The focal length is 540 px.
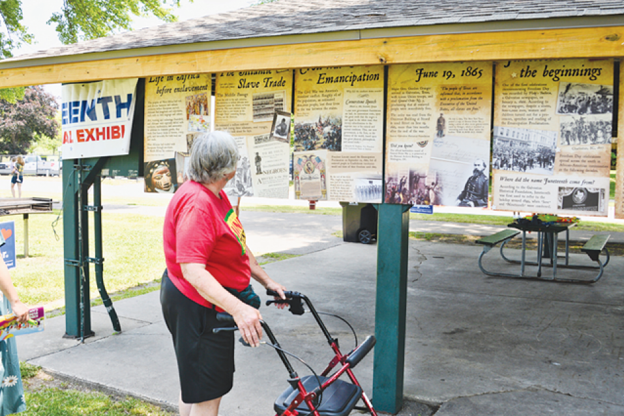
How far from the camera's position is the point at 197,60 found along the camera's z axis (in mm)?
3919

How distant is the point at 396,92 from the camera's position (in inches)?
144

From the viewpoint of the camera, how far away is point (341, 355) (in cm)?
279

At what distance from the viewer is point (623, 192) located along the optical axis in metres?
3.17

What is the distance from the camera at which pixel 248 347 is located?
17.3ft

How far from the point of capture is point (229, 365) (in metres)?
2.56

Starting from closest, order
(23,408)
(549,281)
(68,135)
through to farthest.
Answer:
(23,408), (68,135), (549,281)

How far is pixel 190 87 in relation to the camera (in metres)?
4.43

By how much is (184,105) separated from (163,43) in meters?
0.53

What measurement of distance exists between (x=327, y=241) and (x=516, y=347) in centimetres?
735

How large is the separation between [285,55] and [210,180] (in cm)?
146

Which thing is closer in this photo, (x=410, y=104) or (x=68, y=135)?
(x=410, y=104)

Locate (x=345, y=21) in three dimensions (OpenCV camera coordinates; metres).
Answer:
(0.23, -1.31, 3.77)

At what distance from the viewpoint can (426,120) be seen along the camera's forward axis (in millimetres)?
3570

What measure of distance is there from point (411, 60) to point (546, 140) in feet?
3.07

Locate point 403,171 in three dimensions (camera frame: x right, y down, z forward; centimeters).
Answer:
(61, -25, 364)

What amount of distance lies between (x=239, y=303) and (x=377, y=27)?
194 centimetres

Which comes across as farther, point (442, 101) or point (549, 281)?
point (549, 281)

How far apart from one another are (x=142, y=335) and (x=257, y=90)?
2.80 meters

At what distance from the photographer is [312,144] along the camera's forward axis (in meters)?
3.88

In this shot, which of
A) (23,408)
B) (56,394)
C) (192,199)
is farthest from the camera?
(56,394)

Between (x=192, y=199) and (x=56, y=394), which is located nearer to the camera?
(x=192, y=199)

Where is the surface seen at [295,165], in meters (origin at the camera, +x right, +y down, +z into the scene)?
(-0.12, -0.30, 3.87)
